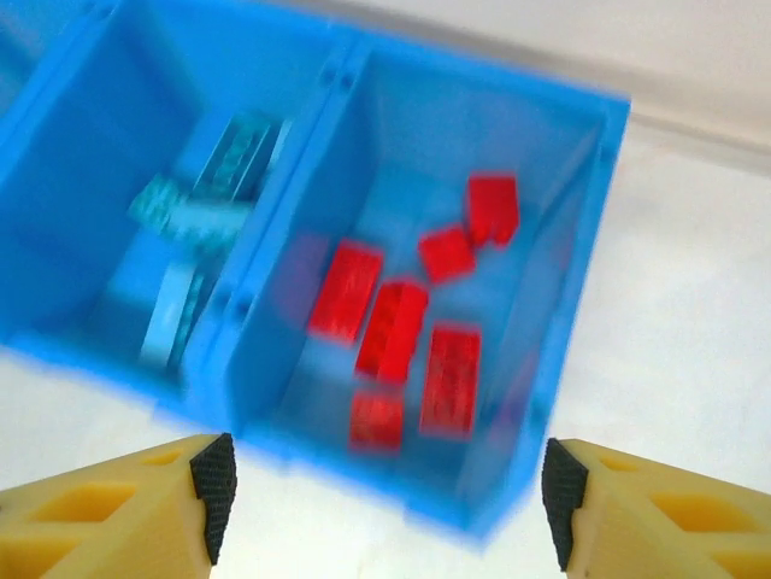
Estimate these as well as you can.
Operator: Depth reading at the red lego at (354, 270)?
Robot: about 31.6 cm
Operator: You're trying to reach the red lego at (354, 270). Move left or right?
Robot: left
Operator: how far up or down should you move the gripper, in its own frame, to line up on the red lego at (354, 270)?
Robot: down by 5.9 cm
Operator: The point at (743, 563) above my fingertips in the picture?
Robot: no
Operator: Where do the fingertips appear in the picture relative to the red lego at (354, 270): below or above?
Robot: below
